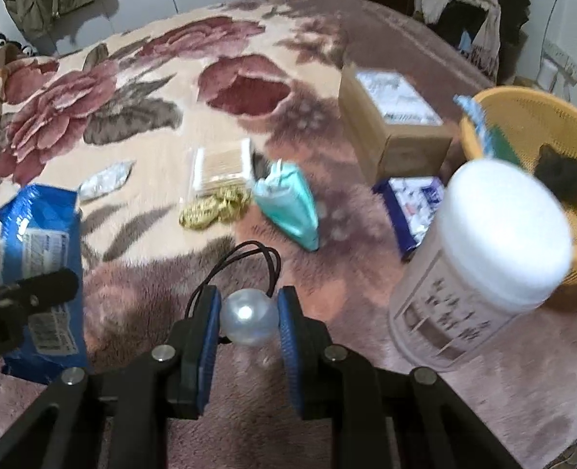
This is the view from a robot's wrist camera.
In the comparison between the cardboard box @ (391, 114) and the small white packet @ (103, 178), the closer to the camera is the cardboard box.
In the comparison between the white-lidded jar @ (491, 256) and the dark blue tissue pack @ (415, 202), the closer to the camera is the white-lidded jar.
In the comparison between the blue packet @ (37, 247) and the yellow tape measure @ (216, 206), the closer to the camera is the blue packet.
